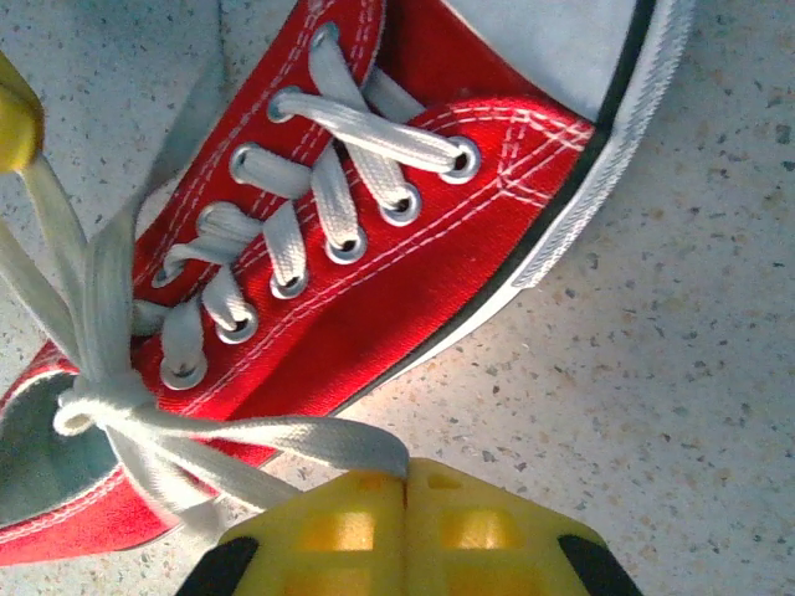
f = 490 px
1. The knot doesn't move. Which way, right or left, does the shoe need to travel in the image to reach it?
left
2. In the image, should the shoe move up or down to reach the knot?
down
